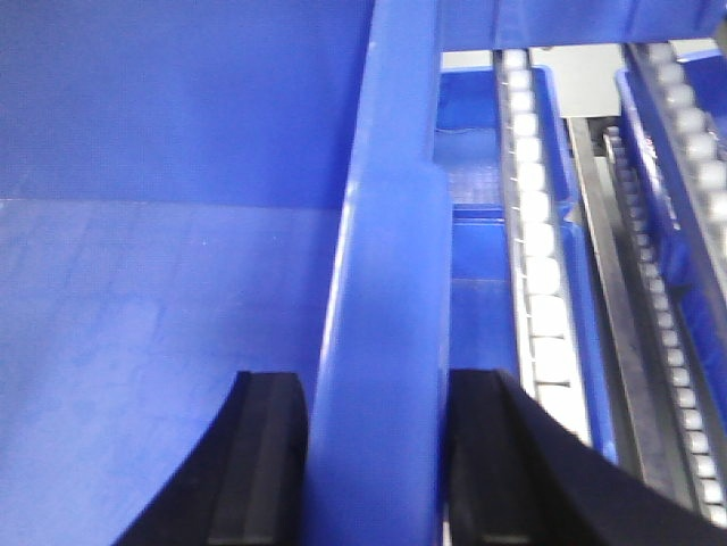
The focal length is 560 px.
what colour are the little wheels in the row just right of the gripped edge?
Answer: white or off-white
Is the roller track at pixel x=540, y=262 in front of the spot at pixel x=464, y=430, as seen from the camera? Format: JSON
Answer: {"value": false}
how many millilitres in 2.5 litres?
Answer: 2500 ml
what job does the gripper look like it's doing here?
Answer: It seems to be gripping or lining up on the edge of a bin on a rack.
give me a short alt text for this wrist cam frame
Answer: Close-up of dark gripper fingers at the edge of a blue bin, beside roller tracks.
